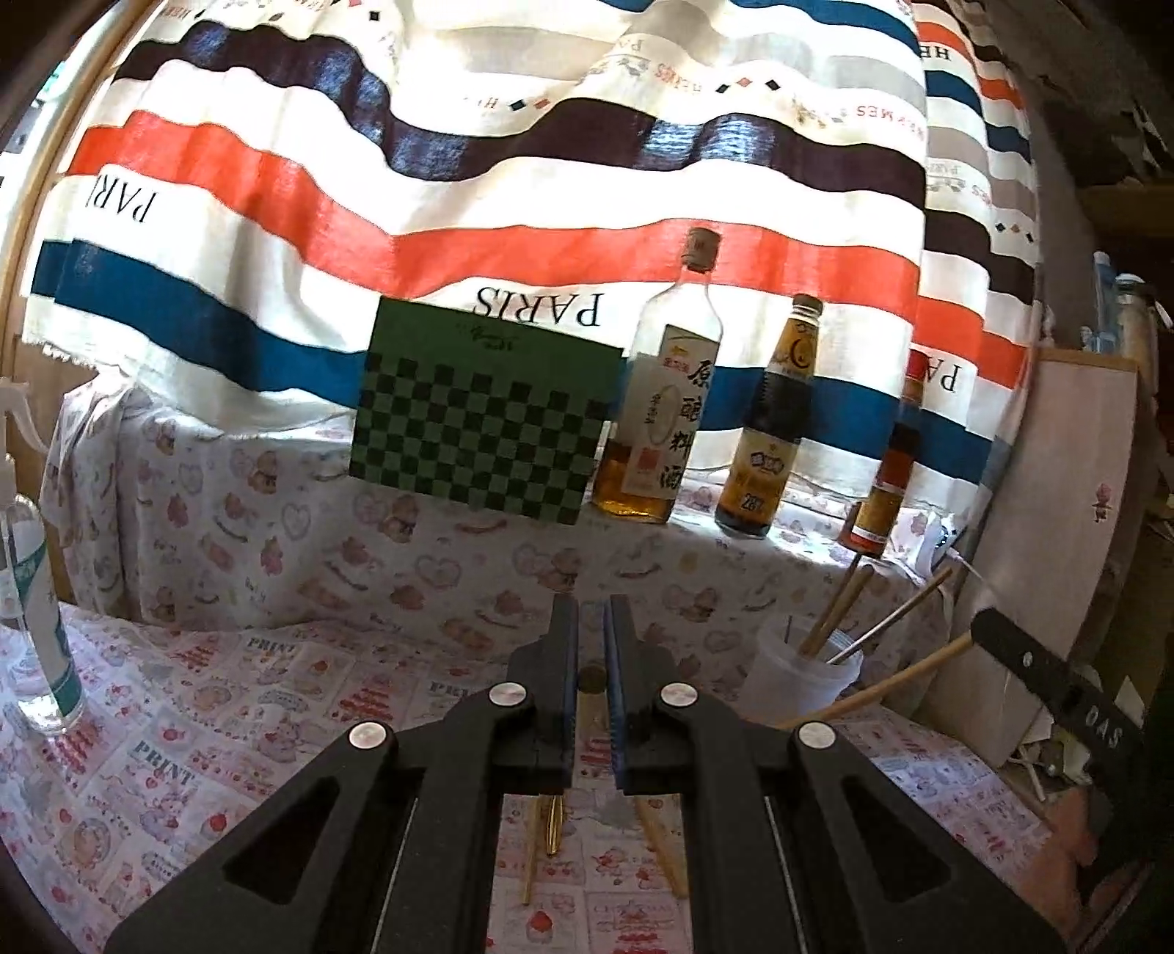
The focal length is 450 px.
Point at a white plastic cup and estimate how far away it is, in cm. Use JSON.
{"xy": [797, 679], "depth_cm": 29.3}
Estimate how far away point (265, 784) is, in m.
0.168
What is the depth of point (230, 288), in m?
0.271
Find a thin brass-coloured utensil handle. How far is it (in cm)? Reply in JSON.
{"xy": [554, 825], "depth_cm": 21.4}
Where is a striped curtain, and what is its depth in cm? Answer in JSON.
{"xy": [441, 184], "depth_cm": 33.4}
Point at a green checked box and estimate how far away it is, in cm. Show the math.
Pixel: (485, 419)
Endpoints: (463, 502), (505, 320)
Size in the image = sqrt((505 - 463)**2 + (502 - 320)**2) = 187 px
Real size ~ 13.1 cm
Depth = focal length * real size / size in the image = 450 * 13.1 / 187 = 31.5 cm
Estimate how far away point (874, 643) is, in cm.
44.4
